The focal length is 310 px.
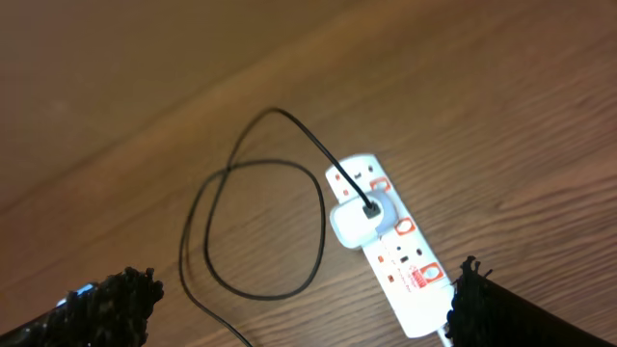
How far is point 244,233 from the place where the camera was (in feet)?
1.418

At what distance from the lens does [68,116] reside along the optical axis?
499 millimetres

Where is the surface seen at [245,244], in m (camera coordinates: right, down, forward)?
(-0.082, 0.098, 0.426)

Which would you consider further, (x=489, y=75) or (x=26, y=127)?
(x=26, y=127)

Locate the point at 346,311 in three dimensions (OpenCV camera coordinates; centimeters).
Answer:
(4.7, 16.0, 35.8)

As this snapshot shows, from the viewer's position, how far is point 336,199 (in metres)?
0.407

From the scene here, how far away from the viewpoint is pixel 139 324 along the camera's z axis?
0.088 meters

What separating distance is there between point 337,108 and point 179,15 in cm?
25.3

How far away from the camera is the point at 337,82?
1.530 feet

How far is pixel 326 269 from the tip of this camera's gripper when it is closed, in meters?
0.300

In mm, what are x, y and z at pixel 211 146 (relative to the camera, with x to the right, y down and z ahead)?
(-151, -42, 502)

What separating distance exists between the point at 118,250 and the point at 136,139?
0.644 feet

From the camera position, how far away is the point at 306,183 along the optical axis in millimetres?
427

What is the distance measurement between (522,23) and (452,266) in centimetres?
32.9

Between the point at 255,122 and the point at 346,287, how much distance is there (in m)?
0.276

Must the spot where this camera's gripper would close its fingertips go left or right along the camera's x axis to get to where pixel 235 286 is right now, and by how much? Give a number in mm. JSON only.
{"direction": "left", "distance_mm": 92}

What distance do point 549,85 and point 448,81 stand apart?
11.2cm

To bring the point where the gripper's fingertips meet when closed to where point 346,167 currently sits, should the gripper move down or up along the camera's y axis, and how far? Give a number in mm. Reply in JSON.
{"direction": "up", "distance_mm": 41}

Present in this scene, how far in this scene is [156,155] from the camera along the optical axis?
0.533 meters

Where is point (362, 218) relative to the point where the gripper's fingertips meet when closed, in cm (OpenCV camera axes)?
(5.9, 1.3, 23.3)

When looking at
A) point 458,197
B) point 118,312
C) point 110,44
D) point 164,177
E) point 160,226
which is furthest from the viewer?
point 164,177

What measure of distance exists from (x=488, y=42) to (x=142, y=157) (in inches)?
22.14

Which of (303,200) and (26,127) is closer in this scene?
(303,200)

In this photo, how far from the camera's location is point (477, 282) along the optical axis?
84mm

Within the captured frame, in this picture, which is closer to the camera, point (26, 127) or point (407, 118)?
point (407, 118)

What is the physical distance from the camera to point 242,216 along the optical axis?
1.450 ft

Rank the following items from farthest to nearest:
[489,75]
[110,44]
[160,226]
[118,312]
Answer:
[160,226] → [110,44] → [489,75] → [118,312]
